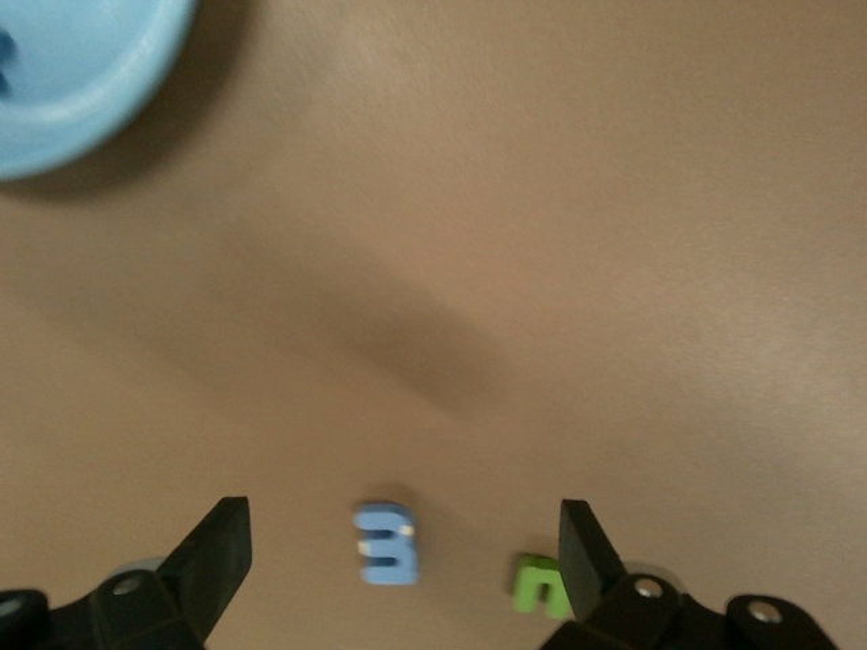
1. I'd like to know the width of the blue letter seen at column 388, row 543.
2.6 cm
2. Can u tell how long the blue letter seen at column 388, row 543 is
3.9 cm
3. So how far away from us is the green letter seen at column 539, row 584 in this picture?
22.7 cm
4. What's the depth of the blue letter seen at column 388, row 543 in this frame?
23.1 cm
